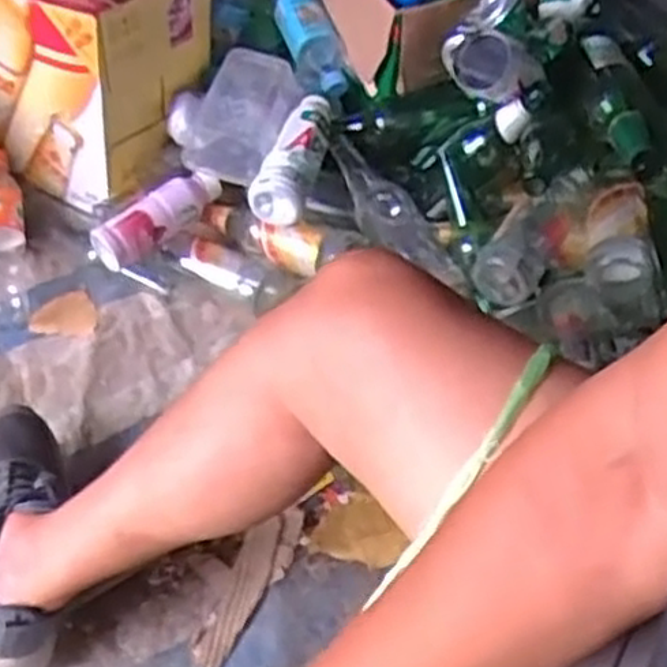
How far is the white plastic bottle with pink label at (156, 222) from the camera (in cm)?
113.5
